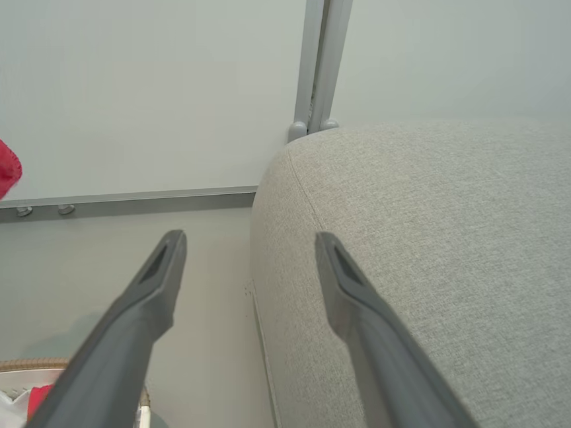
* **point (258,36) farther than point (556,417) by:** 39.1 centimeters.
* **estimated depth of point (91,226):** 69.1 centimeters.
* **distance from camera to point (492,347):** 19.4 centimeters.
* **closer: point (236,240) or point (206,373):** Point (206,373).
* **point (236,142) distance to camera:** 66.7 centimeters.
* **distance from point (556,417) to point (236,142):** 60.4 centimeters.
